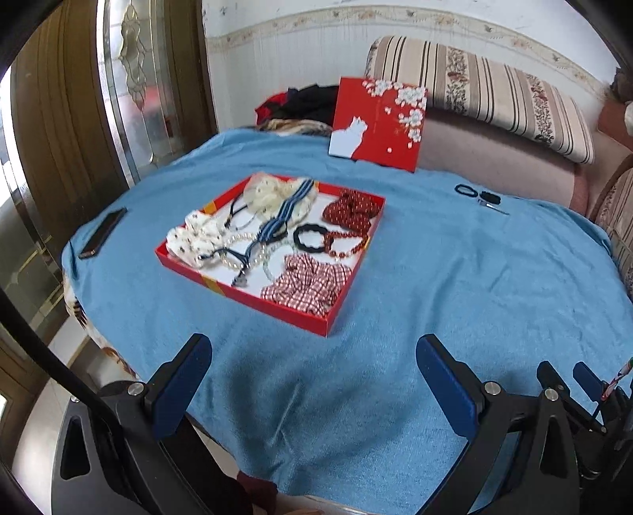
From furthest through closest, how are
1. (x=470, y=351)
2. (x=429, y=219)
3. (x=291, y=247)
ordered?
(x=429, y=219)
(x=291, y=247)
(x=470, y=351)

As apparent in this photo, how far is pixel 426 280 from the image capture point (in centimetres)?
28.0

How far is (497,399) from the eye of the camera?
2.12 inches

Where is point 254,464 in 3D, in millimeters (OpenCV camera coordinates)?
(-50, 165, 147)

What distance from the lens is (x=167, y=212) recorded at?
0.42m

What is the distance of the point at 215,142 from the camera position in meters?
0.71

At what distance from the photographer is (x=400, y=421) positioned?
16.4 centimetres

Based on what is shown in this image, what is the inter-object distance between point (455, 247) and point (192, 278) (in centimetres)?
37.2

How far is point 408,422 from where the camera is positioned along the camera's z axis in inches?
6.40

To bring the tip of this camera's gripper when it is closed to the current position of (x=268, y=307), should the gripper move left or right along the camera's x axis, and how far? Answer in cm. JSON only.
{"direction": "left", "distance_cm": 4.5}

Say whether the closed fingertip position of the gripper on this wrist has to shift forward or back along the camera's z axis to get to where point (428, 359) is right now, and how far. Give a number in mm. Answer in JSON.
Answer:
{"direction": "back", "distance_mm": 37}

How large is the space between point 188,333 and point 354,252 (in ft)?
0.73

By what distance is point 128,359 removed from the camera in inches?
8.38

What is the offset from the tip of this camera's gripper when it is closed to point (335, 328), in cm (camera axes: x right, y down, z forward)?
(2.0, 2.7, 10.4)

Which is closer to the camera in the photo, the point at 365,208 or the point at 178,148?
the point at 365,208

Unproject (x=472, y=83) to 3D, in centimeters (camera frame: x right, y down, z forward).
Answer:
(42.2, -48.7, 41.0)

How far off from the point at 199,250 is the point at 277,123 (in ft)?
2.19

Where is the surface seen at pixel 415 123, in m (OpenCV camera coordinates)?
(0.245, -0.345, 0.483)

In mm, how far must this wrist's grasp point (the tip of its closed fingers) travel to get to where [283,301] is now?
100

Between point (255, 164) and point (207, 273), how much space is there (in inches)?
14.87

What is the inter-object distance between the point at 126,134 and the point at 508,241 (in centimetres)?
131.3

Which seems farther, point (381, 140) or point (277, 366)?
point (381, 140)

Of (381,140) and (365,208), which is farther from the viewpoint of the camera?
(381,140)

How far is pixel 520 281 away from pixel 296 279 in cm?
33.0

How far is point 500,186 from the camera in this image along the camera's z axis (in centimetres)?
51.5

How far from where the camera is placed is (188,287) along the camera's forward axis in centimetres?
27.7

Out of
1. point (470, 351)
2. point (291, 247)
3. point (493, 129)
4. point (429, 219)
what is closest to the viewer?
point (470, 351)
